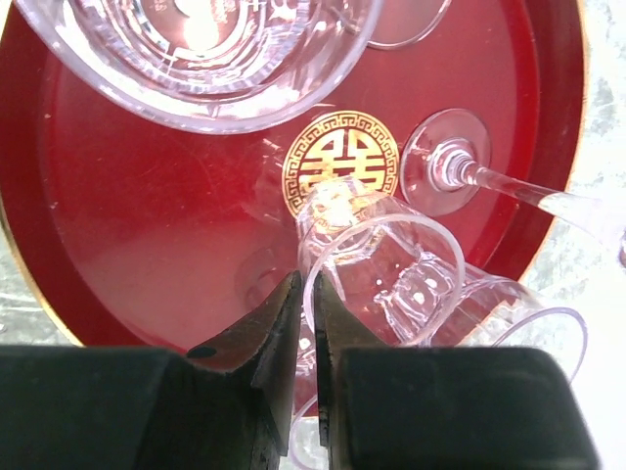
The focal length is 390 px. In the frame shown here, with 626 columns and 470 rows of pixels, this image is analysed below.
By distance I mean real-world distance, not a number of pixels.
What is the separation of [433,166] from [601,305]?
0.267 m

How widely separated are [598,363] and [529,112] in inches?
10.97

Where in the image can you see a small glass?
[386, 269]

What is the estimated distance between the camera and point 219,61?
0.535 ft

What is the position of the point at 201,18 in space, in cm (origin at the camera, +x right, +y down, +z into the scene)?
(-4.9, -8.8, 15.7)

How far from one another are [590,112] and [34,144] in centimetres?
32.9

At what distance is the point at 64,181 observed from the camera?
6.46 inches

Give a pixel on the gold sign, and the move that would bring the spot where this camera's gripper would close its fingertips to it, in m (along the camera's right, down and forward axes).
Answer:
[339,162], offset (0.016, -0.057, 0.059)

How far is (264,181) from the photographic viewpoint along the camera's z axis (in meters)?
0.198

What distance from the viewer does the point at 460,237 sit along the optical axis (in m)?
0.263

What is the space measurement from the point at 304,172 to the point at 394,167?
0.055 metres

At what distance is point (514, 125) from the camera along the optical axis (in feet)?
0.801

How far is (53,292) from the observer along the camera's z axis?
0.534 ft

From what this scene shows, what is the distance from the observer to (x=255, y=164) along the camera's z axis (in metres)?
0.193

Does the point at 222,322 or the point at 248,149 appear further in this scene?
the point at 222,322

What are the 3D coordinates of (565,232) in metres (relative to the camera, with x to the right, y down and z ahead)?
(0.199, 0.000, 0.309)

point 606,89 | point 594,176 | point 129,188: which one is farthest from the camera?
point 594,176

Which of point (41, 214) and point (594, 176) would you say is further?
point (594, 176)

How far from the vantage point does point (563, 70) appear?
0.222 metres
